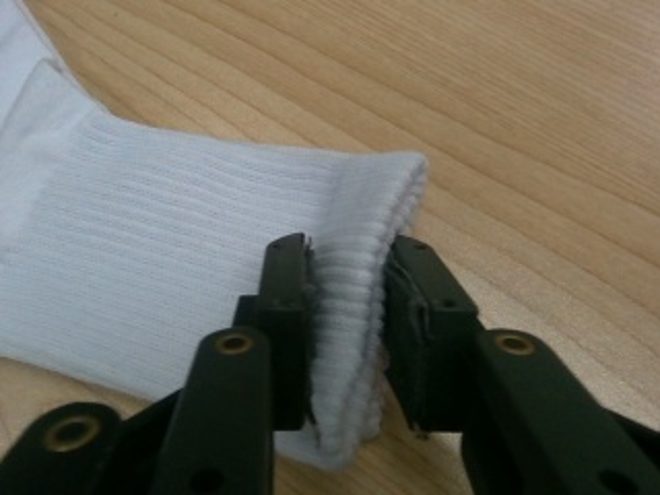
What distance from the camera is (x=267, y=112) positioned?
14.2cm

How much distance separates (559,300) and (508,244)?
0.060 feet

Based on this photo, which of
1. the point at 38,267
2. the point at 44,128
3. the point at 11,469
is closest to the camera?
the point at 11,469

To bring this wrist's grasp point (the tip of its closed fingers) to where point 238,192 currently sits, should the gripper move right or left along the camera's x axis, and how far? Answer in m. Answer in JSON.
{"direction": "left", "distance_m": 0.027}

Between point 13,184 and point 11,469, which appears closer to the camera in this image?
point 11,469

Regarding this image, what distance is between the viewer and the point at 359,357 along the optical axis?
84 mm

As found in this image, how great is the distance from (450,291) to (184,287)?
6.3 cm

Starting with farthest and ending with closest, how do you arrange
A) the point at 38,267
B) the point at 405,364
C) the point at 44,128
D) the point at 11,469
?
the point at 44,128, the point at 38,267, the point at 405,364, the point at 11,469

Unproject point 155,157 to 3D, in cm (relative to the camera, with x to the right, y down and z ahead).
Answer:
(-4.9, -2.5, 12.4)

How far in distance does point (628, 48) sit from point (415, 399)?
0.13 m

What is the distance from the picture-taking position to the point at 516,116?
0.14 meters

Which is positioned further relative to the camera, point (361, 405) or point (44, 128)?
point (44, 128)

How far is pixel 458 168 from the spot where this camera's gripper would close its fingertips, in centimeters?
4.8

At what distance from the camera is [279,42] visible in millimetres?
153

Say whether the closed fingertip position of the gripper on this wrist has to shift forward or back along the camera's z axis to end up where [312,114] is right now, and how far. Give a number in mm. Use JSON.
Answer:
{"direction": "forward", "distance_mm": 28}

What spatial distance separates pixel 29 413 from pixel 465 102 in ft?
0.49

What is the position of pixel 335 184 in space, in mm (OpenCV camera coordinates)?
(1, -15, 108)

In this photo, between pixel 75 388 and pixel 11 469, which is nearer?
pixel 11 469

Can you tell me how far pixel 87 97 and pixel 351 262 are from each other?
0.11 meters

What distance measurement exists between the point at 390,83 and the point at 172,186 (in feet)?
0.25

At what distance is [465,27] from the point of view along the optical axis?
0.491ft

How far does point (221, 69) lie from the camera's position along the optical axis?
0.494 feet

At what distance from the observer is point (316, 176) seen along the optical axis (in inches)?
4.63

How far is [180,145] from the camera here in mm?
133

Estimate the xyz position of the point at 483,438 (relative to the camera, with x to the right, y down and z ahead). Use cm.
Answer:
(2.3, 2.8, 6.8)

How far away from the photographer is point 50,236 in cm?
11.3

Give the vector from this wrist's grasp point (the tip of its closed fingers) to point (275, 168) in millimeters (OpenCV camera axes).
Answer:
(-19, -29, 15)
